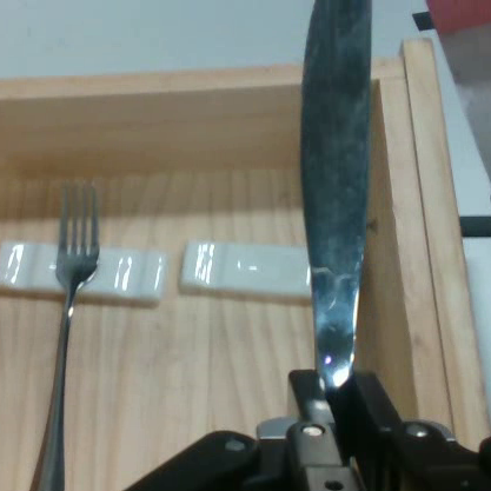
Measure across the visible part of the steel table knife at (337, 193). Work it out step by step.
Real span ≈ 1.6 cm
Endpoints: (303, 193), (368, 194)
Apparent span = √((368 - 303)² + (194 - 193)²) = 65 px
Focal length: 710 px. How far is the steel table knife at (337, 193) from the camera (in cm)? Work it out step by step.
Depth = focal length × real span / apparent span = 710 × 1.6 / 65 = 17.5 cm
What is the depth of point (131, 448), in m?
0.439
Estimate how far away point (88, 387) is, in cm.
45.6
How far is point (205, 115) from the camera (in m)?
0.462
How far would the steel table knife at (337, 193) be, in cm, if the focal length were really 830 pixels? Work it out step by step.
Depth = focal length × real span / apparent span = 830 × 1.6 / 65 = 20.4 cm
